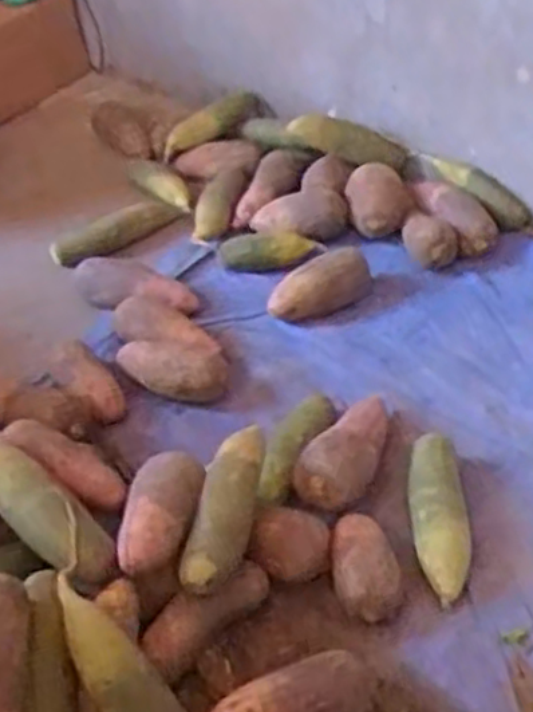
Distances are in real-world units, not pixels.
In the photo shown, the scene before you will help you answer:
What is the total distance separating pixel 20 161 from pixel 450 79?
0.784 m

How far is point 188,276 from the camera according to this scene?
1294mm

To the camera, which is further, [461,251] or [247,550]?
[461,251]

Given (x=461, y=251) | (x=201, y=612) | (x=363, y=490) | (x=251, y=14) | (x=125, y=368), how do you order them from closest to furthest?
1. (x=201, y=612)
2. (x=363, y=490)
3. (x=125, y=368)
4. (x=461, y=251)
5. (x=251, y=14)

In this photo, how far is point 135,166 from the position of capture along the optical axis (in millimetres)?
1455

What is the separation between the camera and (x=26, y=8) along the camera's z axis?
1.491 m

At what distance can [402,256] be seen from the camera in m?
1.300

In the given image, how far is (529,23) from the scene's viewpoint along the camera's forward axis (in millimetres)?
1192

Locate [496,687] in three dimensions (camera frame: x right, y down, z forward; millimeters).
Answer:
(221, 316, 881)

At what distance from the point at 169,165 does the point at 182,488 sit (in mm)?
704

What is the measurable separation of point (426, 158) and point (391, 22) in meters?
0.218

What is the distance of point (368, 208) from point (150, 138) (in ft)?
1.215

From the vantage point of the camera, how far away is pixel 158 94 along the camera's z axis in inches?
63.60

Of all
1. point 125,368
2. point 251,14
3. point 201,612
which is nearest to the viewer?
point 201,612

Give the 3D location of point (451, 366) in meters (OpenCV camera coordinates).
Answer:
(0.245, 0.014, 1.185)

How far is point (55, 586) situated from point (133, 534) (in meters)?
0.081

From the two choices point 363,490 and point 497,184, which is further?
point 497,184

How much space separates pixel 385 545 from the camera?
964mm

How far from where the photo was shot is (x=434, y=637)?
916mm

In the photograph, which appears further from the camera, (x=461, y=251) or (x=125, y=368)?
(x=461, y=251)

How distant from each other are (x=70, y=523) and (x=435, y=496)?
37.8 centimetres

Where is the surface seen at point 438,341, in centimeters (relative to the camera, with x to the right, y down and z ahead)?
(23.3, -2.0, 121.0)

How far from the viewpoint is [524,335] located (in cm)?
121.5
